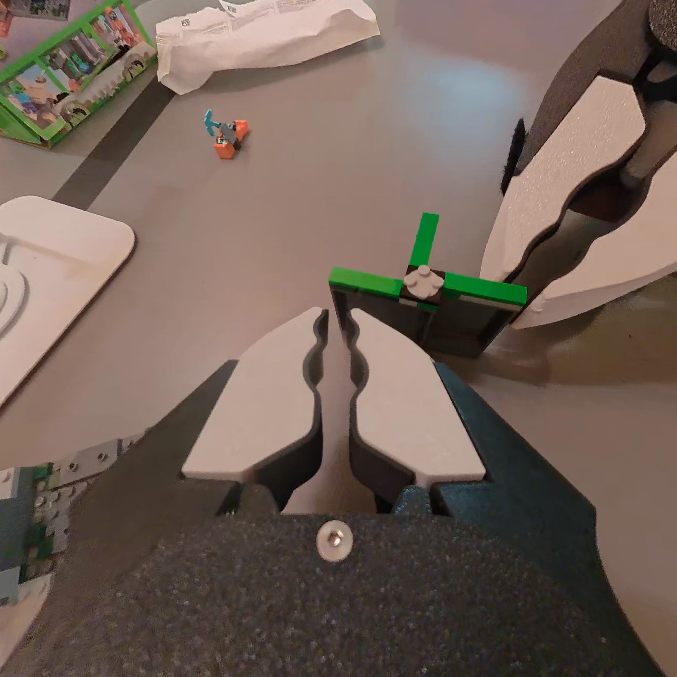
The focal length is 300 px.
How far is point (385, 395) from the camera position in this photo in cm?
8.3

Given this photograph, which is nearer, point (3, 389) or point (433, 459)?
point (433, 459)

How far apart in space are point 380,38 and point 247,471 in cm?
47.4

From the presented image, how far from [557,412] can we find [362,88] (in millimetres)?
343

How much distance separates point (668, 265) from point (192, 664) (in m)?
0.163

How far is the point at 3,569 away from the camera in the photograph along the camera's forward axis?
14.8 cm

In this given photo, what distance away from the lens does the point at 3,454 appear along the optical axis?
18.8 cm

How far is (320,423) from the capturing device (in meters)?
0.077

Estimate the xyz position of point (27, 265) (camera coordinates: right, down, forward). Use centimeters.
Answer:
(-25.4, -6.0, 24.8)

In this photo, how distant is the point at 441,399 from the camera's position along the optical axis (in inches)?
3.22

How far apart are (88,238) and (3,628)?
251mm

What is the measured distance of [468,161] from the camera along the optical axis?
248 mm

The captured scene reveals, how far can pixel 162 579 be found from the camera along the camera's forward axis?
45mm

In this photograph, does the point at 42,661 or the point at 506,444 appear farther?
the point at 506,444

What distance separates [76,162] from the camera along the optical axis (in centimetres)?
30.8

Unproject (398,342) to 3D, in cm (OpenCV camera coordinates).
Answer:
(2.1, 0.1, 10.4)

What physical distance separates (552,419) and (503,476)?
0.128 metres

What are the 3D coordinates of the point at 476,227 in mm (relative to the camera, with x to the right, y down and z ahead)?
(102, -81, 219)

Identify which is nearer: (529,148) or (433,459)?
(433,459)

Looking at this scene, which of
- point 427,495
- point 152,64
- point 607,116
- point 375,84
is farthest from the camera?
point 152,64

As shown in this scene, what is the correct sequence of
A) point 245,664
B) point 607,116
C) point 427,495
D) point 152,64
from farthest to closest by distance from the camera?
point 152,64
point 607,116
point 427,495
point 245,664

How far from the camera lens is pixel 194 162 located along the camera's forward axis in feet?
0.939

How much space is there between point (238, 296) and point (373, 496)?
0.156 m
